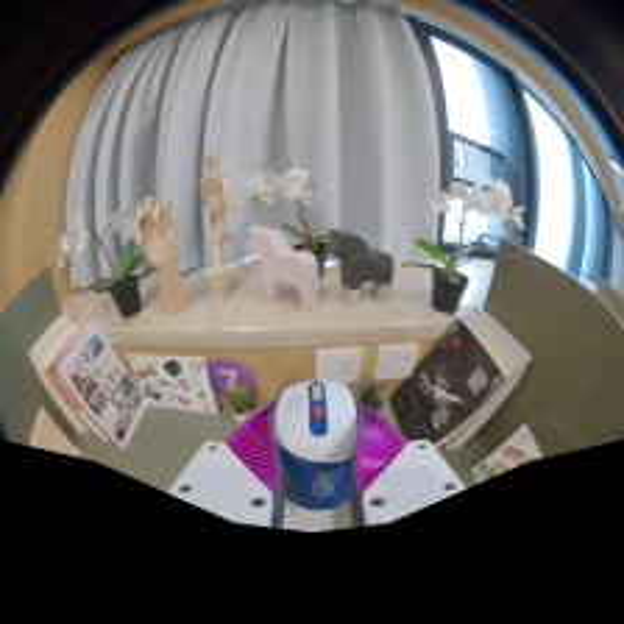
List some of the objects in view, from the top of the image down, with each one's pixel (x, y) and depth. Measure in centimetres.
- white potted orchid: [268, 188], 43.8 cm
- wooden mannequin figure: [215, 196], 45.9 cm
- wooden hand model: [154, 232], 37.6 cm
- black horse figurine: [360, 263], 44.9 cm
- pink horse figurine: [282, 266], 44.8 cm
- white potted orchid: [449, 285], 42.7 cm
- white potted orchid: [123, 285], 41.5 cm
- white wall socket: [391, 360], 46.3 cm
- white wall socket: [330, 366], 45.5 cm
- black hardcover book: [458, 374], 37.0 cm
- white illustrated book: [182, 383], 45.9 cm
- small green potted plant: [369, 391], 44.1 cm
- small green potted plant: [243, 402], 43.7 cm

